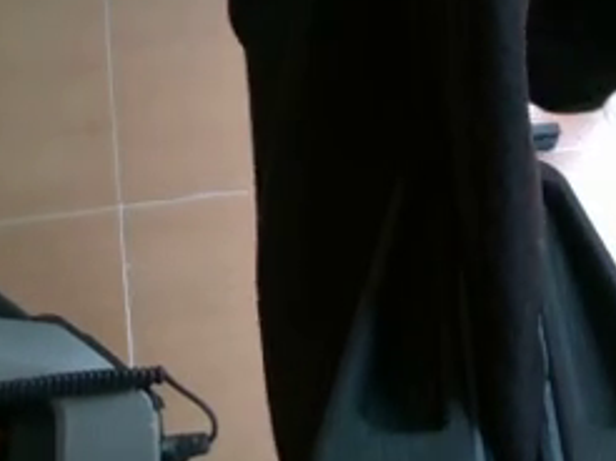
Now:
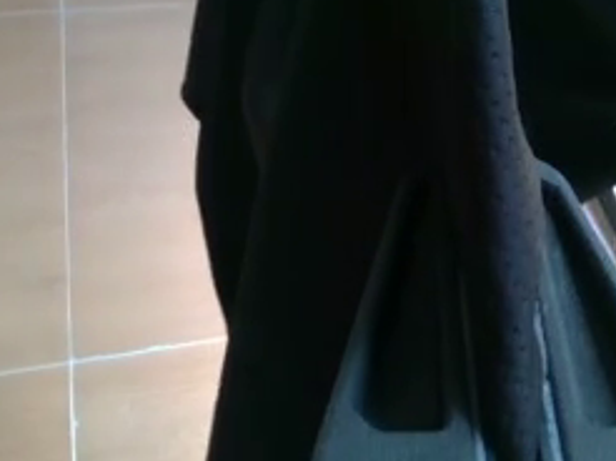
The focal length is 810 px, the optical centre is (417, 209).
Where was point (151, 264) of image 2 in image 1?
[196, 111]
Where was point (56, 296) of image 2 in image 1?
[103, 142]
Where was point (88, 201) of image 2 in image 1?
[131, 45]
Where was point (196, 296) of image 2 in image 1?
[241, 146]
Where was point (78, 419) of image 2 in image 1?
[130, 263]
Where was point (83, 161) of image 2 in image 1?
[124, 3]
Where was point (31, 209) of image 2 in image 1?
[74, 52]
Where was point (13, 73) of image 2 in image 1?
out of view
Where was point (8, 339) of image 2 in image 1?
[59, 183]
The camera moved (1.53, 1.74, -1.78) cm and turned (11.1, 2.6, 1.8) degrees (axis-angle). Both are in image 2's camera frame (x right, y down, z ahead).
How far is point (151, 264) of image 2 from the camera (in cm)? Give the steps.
Match in image 1: (196, 111)
Lens distortion: small
Without the rotation = (196, 111) rotated by (-11.1, -2.6, -1.8) degrees = (156, 276)
Shift in y = 276 - 264 = 12 px
Pixels from centre = 276 - 209 = 67 px
Depth = (focal length * move down - pixels from centre * move ahead) / shift = (810 * 1.74 - 67 * (-1.78)) / 12 = (1409.4 - (-119.26)) / 12 = 1528.66 / 12 = 127.4 cm
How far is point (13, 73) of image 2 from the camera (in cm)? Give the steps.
Match in image 1: out of view, so can't triangulate
Depth by eye: about 148.8 cm
